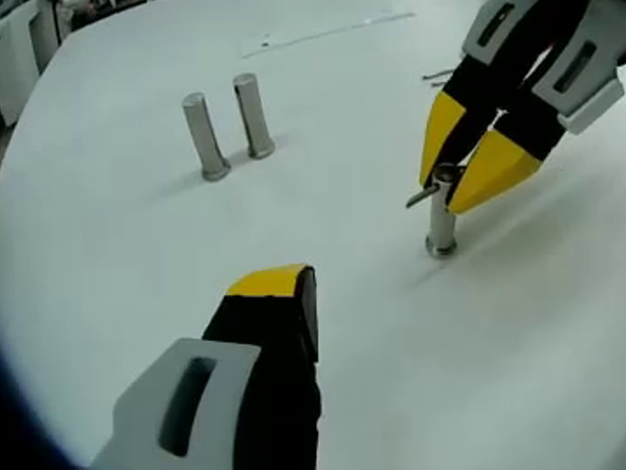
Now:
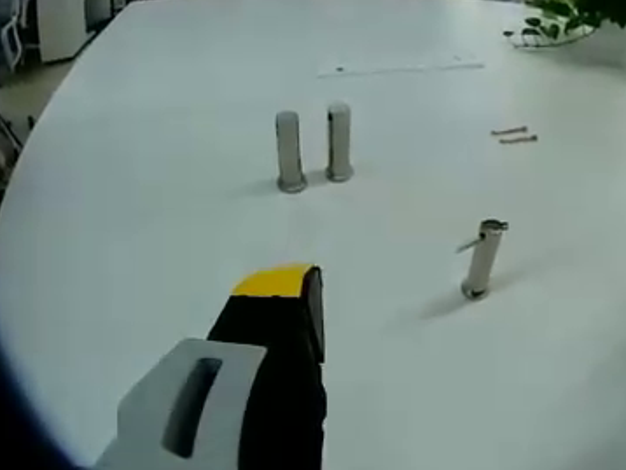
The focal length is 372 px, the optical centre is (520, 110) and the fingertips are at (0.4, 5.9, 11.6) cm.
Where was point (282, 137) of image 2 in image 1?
[193, 123]
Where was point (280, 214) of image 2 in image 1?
[209, 203]
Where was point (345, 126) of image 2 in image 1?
[255, 98]
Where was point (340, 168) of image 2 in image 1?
[260, 144]
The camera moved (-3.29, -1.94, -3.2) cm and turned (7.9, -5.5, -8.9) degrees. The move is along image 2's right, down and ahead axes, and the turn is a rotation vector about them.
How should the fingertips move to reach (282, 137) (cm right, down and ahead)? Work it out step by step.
Same point in image 1: (193, 123)
Lens distortion: too large to triangulate
Estimated depth ≈ 23.8 cm
Right of the camera ≈ -17.9 cm
Down from the camera ≈ 2.0 cm
From the fingertips = (right, down, depth) − fingertips = (-17.9, 2.0, 23.8) − (0.4, 5.9, 11.6) = (-18.3, -3.9, 12.2) cm
Would the fingertips close on that exact spot? no
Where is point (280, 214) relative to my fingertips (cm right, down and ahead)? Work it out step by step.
Same point in image 1: (209, 203)
Lens distortion: too large to triangulate
Estimated depth ≈ 23.3 cm
Right of the camera ≈ -18.3 cm
Down from the camera ≈ 7.9 cm
From the fingertips = (right, down, depth) − fingertips = (-18.3, 7.9, 23.3) − (0.4, 5.9, 11.6) = (-18.7, 2.0, 11.7) cm
Would the fingertips close on that exact spot? no
